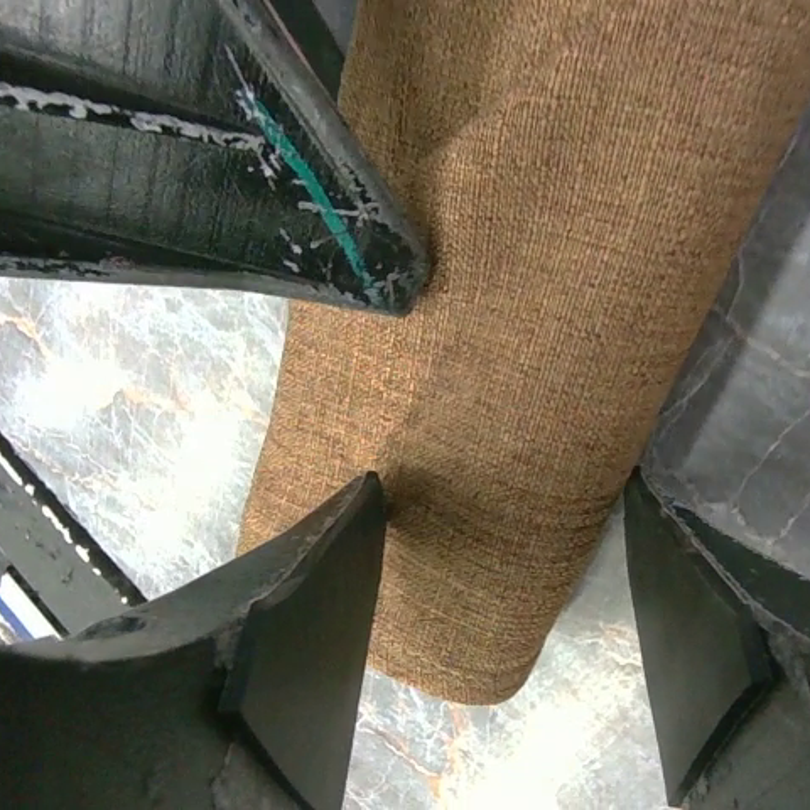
How far to go forward till I'm level with the brown cloth napkin near (571, 125) in cm? Answer: 2.7 centimetres
Tell me the sideways offset of the brown cloth napkin near (571, 125) relative to the end effector. Measure in cm. Answer: Right: 1.1 centimetres
